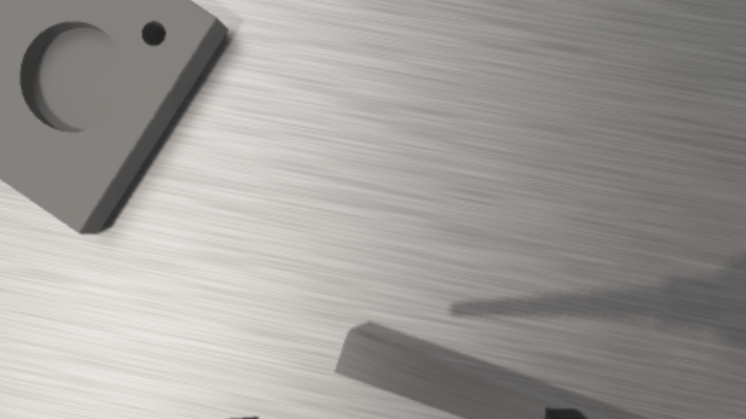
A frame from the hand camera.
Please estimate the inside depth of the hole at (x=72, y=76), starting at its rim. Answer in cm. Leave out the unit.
0.7
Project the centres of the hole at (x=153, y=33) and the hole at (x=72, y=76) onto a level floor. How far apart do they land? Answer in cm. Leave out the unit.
3.6
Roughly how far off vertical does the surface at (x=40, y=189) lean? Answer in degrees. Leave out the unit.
90
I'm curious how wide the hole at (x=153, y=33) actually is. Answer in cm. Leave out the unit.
1.0
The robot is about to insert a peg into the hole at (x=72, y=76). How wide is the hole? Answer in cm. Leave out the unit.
4.2
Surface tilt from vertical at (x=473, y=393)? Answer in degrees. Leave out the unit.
90
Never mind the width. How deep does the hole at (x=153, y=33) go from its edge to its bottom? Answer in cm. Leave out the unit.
1.1
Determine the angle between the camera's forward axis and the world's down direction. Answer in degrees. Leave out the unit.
7
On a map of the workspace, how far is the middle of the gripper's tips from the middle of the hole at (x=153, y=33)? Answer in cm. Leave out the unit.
16.0
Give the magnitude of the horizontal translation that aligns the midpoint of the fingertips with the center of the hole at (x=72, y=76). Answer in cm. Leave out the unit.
17.1
